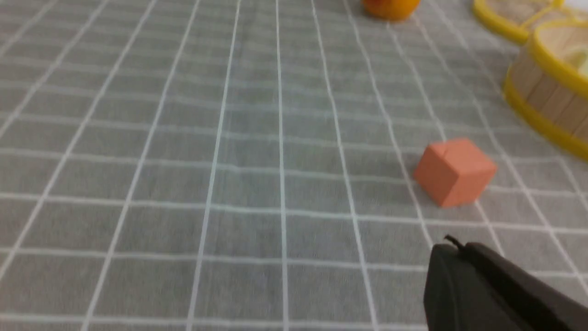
> how much farther is the orange cube @ (455, 171) compared to the spot at (257, 316)
[centimeters]
6.6 cm
> Estimate the distance that separates the spot at (307, 106) and the orange cube @ (455, 171). [centimeters]
14.1 cm
> Estimate depth: the spot at (400, 260). [centimeters]
25.6 cm
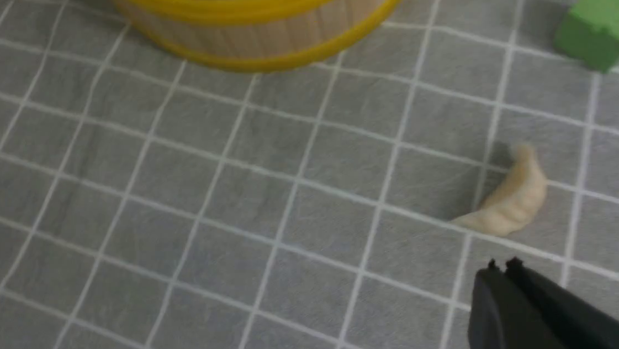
> Estimate the distance that separates the spot at (15, 344) and the steamer @ (252, 32). [centimeters]
22.2 cm
> Estimate depth: the steamer @ (252, 32). [centimeters]
28.3 cm
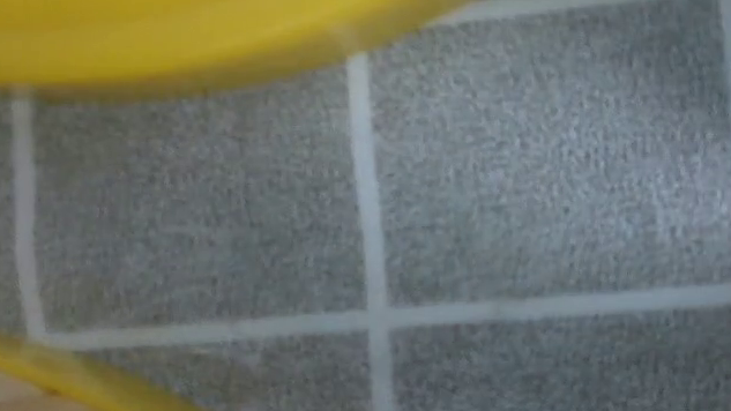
> Estimate the distance that separates the spot at (605, 38) and the spot at (72, 172). [centimeters]
7.6 cm
> Estimate depth: the spot at (605, 38). [centimeters]
13.5 cm
